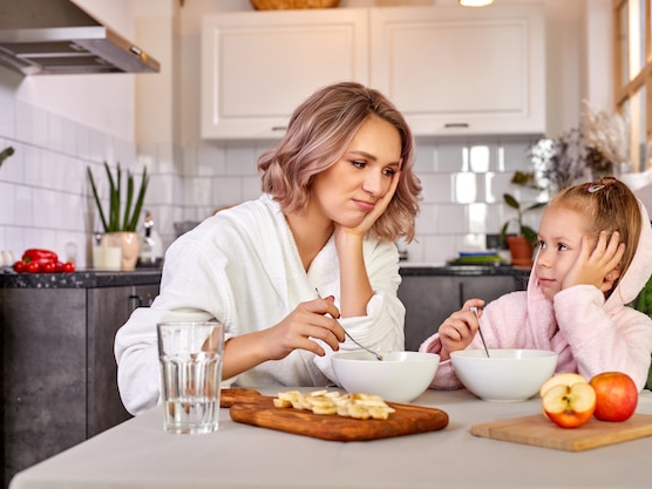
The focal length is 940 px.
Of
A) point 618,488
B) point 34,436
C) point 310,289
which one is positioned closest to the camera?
point 618,488

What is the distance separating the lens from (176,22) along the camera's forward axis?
17.8 feet

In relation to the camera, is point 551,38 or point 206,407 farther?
point 551,38

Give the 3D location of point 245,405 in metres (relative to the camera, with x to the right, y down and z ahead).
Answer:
(-0.11, 0.21, 1.25)

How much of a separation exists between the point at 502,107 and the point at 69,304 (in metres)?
2.65

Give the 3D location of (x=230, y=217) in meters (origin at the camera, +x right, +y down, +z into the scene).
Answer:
(-0.20, -0.06, 1.97)

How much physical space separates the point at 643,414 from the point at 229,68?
161 inches

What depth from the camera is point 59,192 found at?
4.28 m

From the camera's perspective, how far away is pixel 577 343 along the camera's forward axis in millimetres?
1660

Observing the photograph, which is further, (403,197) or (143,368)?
(403,197)

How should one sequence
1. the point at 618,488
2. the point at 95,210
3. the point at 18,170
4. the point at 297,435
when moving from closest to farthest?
the point at 618,488 → the point at 297,435 → the point at 18,170 → the point at 95,210

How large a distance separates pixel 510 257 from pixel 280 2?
187 cm

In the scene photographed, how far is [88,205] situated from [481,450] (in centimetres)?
385

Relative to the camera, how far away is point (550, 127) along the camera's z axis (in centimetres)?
529

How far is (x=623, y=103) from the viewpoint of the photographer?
4875 millimetres

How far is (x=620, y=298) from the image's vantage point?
5.99 feet

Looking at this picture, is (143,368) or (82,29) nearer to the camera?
(143,368)

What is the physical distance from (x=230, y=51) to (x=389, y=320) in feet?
11.2

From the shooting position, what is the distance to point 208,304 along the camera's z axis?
183 cm

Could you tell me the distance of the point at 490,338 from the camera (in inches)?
78.1

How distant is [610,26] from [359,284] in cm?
349

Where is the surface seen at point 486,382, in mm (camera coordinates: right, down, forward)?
(237, 205, 1398)

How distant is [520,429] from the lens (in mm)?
1104
